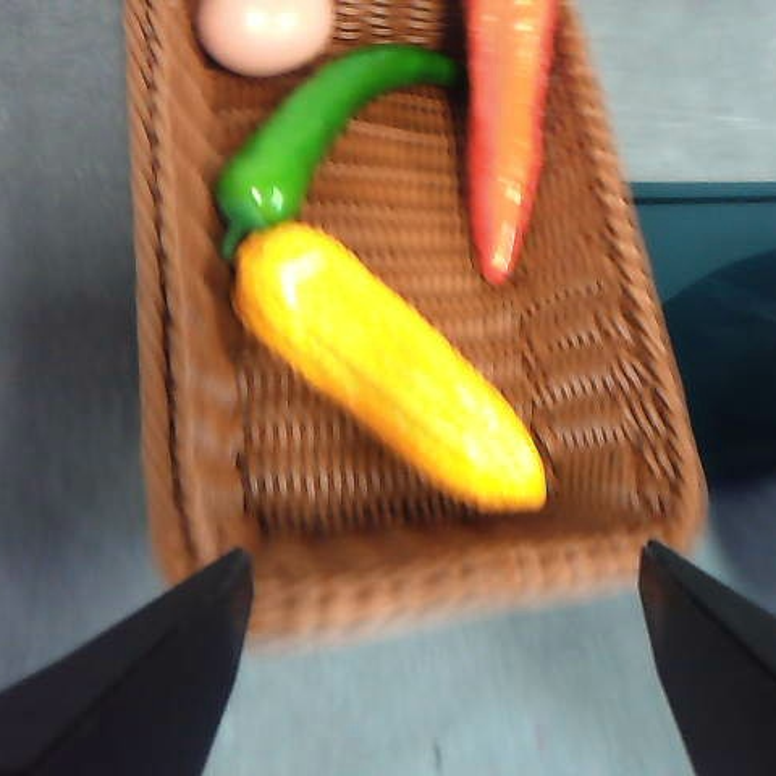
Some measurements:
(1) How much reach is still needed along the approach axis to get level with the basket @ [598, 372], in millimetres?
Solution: Close to 188 mm.
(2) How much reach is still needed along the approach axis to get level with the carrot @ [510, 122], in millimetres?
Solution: Close to 244 mm.
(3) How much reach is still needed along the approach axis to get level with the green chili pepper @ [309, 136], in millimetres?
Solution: Close to 213 mm.
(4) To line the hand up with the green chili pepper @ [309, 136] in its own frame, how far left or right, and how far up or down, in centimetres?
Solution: To center the green chili pepper @ [309, 136] on the tool axis, the gripper moves 5.8 cm to the left and 6.2 cm up.
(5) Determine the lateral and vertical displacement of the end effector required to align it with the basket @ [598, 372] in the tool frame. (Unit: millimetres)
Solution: To line the gripper up with the basket @ [598, 372] in its own frame, it should move 63 mm to the right and 31 mm down.
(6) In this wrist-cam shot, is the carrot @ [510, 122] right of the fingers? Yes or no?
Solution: Yes
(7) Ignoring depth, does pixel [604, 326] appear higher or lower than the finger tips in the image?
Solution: In the image, pixel [604, 326] appears higher than the finger tips.
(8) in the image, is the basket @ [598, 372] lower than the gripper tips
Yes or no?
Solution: No.
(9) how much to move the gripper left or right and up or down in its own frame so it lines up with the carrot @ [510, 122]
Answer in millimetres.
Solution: To center the carrot @ [510, 122] on the tool axis, the gripper moves 26 mm to the right and 68 mm up.
